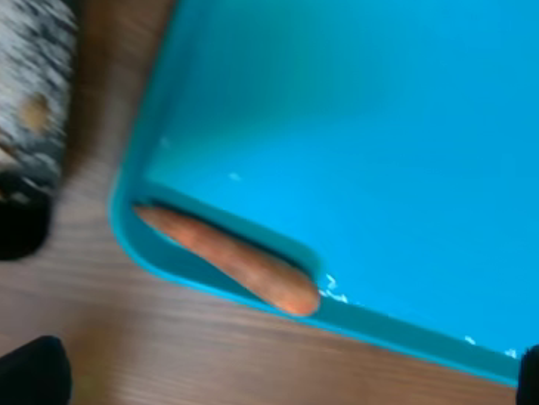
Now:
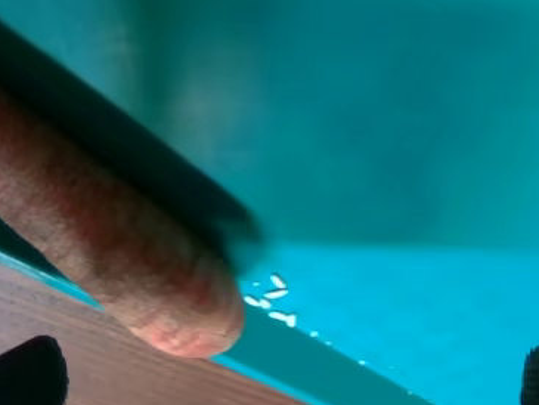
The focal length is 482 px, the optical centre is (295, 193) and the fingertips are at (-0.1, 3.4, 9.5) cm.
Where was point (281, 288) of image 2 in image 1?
[332, 280]
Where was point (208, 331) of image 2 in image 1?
[305, 297]
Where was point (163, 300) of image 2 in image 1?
[284, 285]
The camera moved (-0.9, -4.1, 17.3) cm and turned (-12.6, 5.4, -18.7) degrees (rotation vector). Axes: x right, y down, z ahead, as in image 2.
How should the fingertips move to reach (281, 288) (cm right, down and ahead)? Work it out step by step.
Match in image 1: (332, 280)
Lens distortion: small
With the camera's turn undone = (332, 280) rotated by (12.6, -5.4, 18.7) degrees = (275, 175)
Disparity in y = 175 − 288 = -113 px
Pixels from centre = 175 − 193 = -18 px
Depth = (focal length × move down − pixels from centre × move ahead) ÷ disparity = (482 × (-4.1) − (-18) × 17.3) ÷ (-113) = (-1976.2 − (-311.4)) ÷ (-113) = -1664.8 ÷ (-113) = 14.7 cm
Right of the camera = (x − centre x) × depth ÷ focal length = (281 − 295) × 14.7 ÷ 482 = -0.4 cm
Down from the camera = (y − centre y) × depth ÷ focal length = (288 − 193) × 14.7 ÷ 482 = 2.9 cm
From the fingertips = (right, down, depth) − fingertips = (-0.4, 2.9, 14.7) − (-0.1, 3.4, 9.5) = (-0.3, -0.5, 5.2) cm
Between the fingers? no
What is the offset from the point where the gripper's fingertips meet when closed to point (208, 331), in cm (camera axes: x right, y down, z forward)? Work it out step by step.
Match in image 1: (305, 297)
Lens distortion: small
With the camera's turn undone = (305, 297) rotated by (12.6, -5.4, 18.7) degrees = (244, 182)
Disparity in y = 182 − 331 = -149 px
Pixels from centre = 182 − 193 = -11 px
Depth = (focal length × move down − pixels from centre × move ahead) ÷ disparity = (482 × (-4.1) − (-11) × 17.3) ÷ (-149) = (-1976.2 − (-190.3)) ÷ (-149) = -1785.9 ÷ (-149) = 12.0 cm
Right of the camera = (x − centre x) × depth ÷ focal length = (208 − 295) × 12.0 ÷ 482 = -2.2 cm
Down from the camera = (y − centre y) × depth ÷ focal length = (331 − 193) × 12.0 ÷ 482 = 3.4 cm
From the fingertips = (right, down, depth) − fingertips = (-2.2, 3.4, 12.0) − (-0.1, 3.4, 9.5) = (-2.1, 0.0, 2.5) cm
Between the fingers? no
